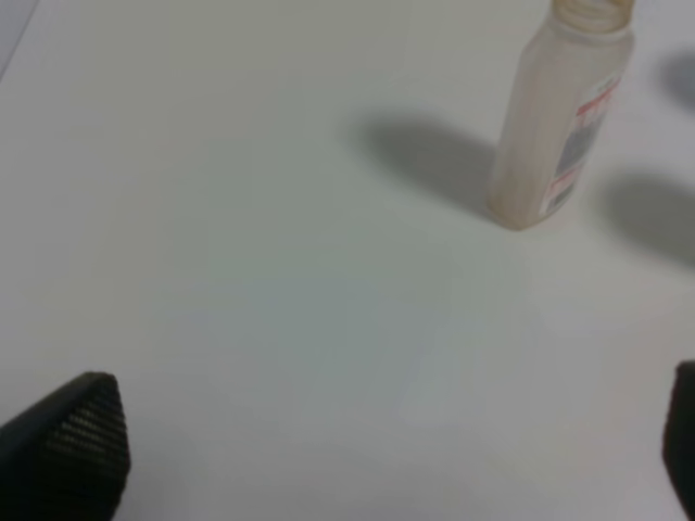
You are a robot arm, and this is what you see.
**Question:** Estimate the true distance between the surface at (596, 185) and the surface at (49, 360). [inches] A rough figure will do. Use a full sentence.
**Answer:** The straight-line distance between the surface at (596, 185) and the surface at (49, 360) is 14 inches.

**Question:** how far apart the surface at (348, 186) and the bottle at (558, 115)
[inches] A rough figure will do. Use a full sentence.
**Answer:** Measured point to point, the surface at (348, 186) and the bottle at (558, 115) are 6 inches apart.

**Question:** Distance of the surface at (581, 167) from the lens in inches? A rough figure will do. Use a full sentence.
**Answer:** The surface at (581, 167) has a depth from the camera of 16 inches.

**Question:** How far does the surface at (160, 67) sit from the surface at (554, 294) in inches? A rough figure will do. Use a full sentence.
**Answer:** In the real scene, the surface at (554, 294) and the surface at (160, 67) are separated by 13 inches, point to point.

**Question:** Please report the distance between the lens and the bottle at (558, 115). [inches] A rough figure will do. Use a full sentence.
**Answer:** The bottle at (558, 115) has a depth from the camera of 13 inches.

**Question:** Less than 30 inches between the lens and the surface at (554, 294)?
**Answer:** yep

**Question:** Could you check if the surface at (348, 186) is closer to the camera than 11 inches?
**Answer:** nope

